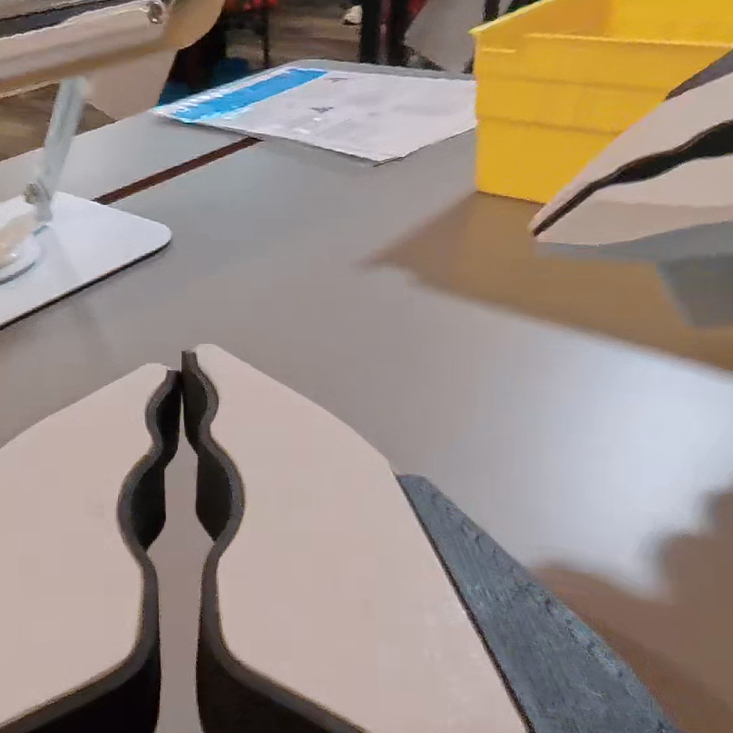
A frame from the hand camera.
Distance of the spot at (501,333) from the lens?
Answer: 15.3 inches.
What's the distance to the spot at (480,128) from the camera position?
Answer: 20.3 inches.
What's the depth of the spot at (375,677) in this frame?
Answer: 2.8 inches.
